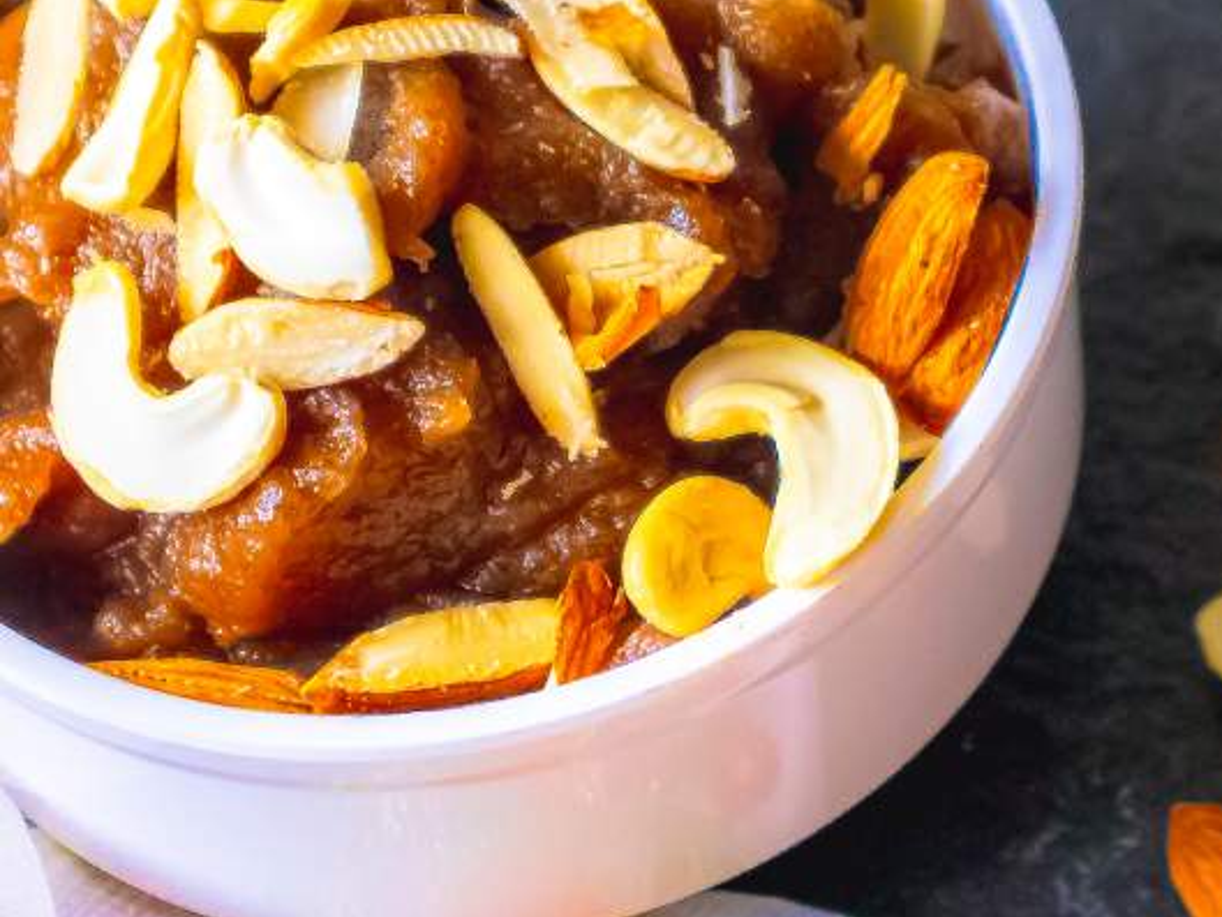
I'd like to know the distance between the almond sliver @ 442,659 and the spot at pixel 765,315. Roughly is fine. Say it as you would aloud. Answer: four centimetres
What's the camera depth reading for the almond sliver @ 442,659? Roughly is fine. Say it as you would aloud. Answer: thirty-six centimetres
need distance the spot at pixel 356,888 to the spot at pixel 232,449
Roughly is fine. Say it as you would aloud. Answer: four centimetres
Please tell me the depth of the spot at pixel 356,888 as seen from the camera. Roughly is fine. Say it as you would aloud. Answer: thirty-eight centimetres
